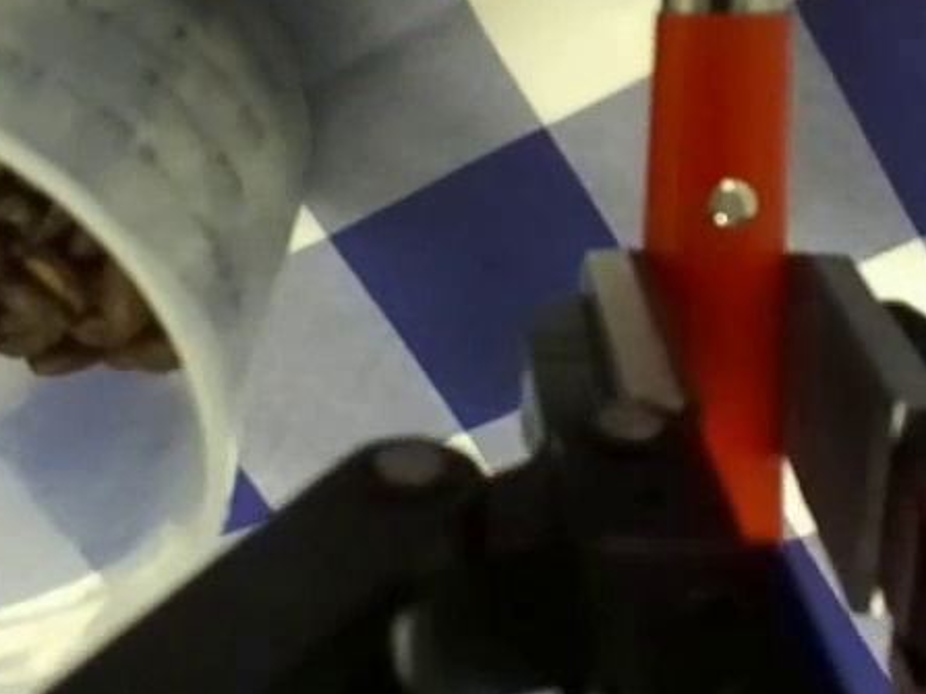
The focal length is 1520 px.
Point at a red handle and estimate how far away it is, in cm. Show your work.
Location: (726, 50)
Opposite edges: (656, 274), (782, 277)
Span in the image = √((782 - 656)² + (277 - 274)²) = 126 px
Real span ≈ 1.3 cm
Depth = focal length × real span / span in the image = 1520 × 1.3 / 126 = 15.7 cm
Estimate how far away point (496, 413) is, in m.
0.256
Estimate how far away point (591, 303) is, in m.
0.164
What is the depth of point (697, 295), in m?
0.161
